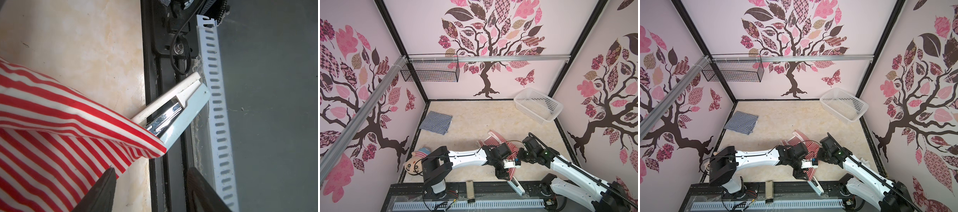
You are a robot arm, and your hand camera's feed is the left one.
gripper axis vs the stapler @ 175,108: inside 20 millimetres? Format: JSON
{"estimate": false}
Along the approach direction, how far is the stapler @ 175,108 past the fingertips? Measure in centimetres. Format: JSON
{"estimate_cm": 7.4}
